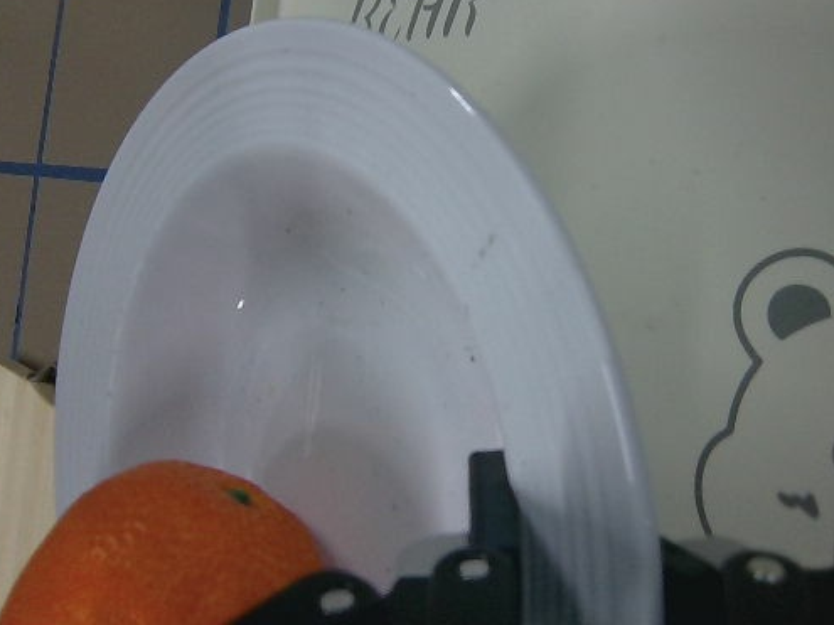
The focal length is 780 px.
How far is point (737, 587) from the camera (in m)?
0.105
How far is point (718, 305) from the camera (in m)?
0.228
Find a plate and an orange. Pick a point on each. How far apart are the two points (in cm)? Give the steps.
Plate: at (331, 297), depth ≈ 20.5 cm
Orange: at (174, 541), depth ≈ 16.0 cm
Offset in the image plane ≈ 5.2 cm
Depth offset = 20.5 − 16.0 = 4.5 cm
Distance = √(offset in the image plane² + depth offset²) = √(5.2² + 4.5²) = 6.9 cm
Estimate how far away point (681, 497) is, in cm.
22.9
